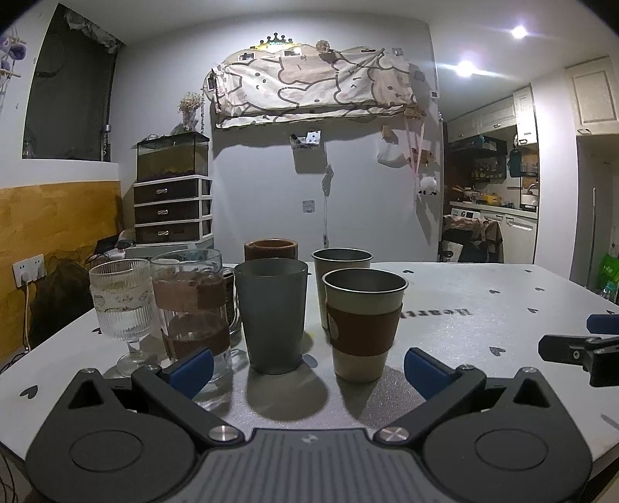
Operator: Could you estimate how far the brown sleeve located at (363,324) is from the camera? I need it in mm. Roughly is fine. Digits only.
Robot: 254
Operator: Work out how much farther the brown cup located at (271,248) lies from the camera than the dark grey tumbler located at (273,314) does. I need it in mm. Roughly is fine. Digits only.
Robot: 76
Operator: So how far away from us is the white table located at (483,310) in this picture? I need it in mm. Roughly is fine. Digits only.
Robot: 442
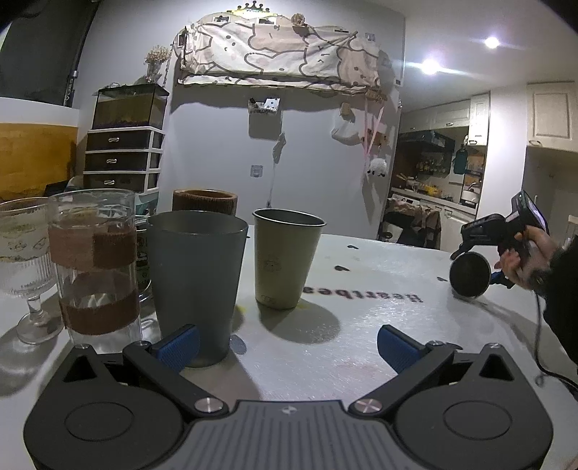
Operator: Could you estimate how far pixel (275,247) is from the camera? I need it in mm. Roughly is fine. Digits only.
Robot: 277
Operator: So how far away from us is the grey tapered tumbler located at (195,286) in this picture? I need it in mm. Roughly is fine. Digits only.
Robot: 178
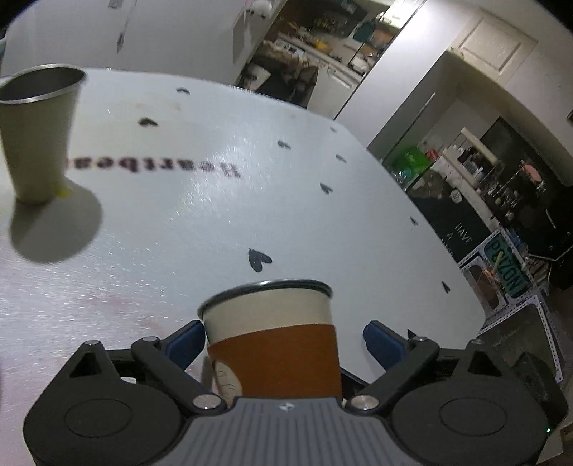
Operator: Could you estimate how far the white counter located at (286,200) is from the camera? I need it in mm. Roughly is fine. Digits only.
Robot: 325
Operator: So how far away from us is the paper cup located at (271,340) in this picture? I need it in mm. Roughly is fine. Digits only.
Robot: 105
